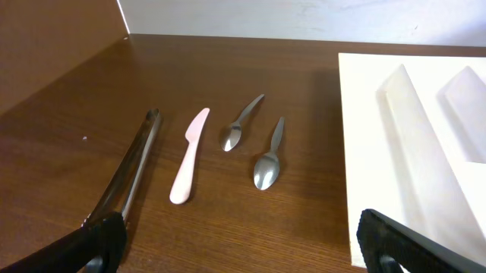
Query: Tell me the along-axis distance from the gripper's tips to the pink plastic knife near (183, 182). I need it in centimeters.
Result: 15.8 centimeters
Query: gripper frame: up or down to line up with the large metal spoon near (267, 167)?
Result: Down
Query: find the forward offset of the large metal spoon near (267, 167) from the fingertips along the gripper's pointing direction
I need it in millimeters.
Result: 161 millimeters
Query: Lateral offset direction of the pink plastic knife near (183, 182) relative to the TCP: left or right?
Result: Left
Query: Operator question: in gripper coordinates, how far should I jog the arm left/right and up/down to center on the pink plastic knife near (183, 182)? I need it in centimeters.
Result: 6.8 centimeters left, 9.7 centimeters down
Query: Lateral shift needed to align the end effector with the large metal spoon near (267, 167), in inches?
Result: 1.1 inches right
